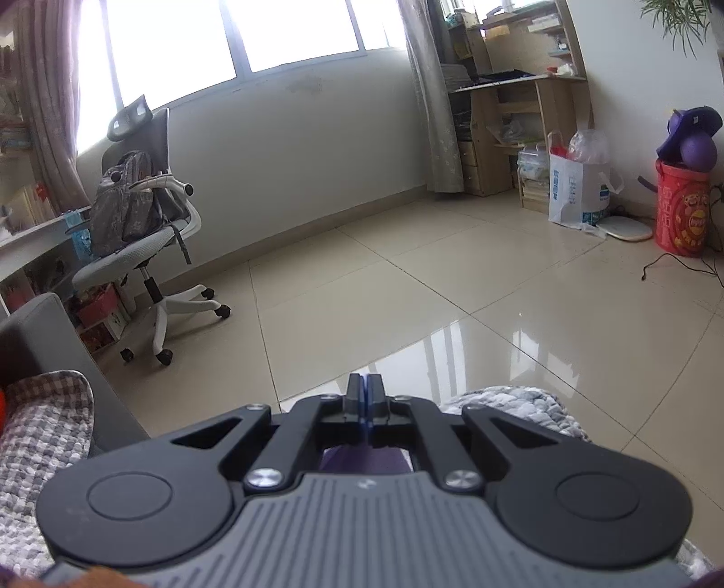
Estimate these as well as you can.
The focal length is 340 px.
> Measure the straight-line distance from the office chair @ 145,235 to point 180,122.
A: 0.9 m
B: 0.4 m
C: 0.2 m
A
> Depth of the office chair @ 145,235 from the viewer?
A: 0.8 m
B: 1.1 m
B
> What depth would a depth sensor at the camera report for point 180,122?
A: 0.4 m
B: 0.8 m
C: 1.5 m
C
> How far into the scene is point 157,212, counting from the camera?
A: 1.1 m
B: 7.5 m
C: 4.0 m
D: 2.1 m
A
> Quick one: depth of point 343,296?
A: 0.7 m
B: 1.3 m
C: 0.2 m
D: 0.4 m
B
> Distance of point 550,180 from the lens?
A: 1.3 m
B: 0.4 m
C: 0.7 m
D: 0.2 m
A
